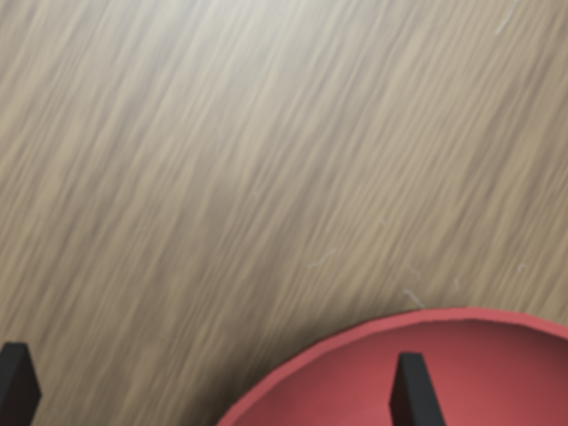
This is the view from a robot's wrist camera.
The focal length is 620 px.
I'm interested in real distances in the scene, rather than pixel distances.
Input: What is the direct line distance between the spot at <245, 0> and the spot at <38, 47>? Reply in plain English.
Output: Somewhere around 6.4 cm.
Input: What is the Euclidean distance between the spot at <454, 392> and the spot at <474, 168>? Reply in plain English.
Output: About 7.7 cm.
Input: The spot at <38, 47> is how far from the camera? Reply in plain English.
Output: Somewhere near 18.2 cm.
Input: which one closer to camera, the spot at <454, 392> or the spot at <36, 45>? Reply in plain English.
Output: The spot at <36, 45>, I think.
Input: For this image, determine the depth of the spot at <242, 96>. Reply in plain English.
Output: Around 19.4 cm.
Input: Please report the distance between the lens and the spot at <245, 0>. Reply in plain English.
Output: Roughly 18.9 cm.
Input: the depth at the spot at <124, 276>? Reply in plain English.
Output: About 19.9 cm from the camera.
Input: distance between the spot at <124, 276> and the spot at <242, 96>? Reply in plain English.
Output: Around 6.9 cm, point to point.
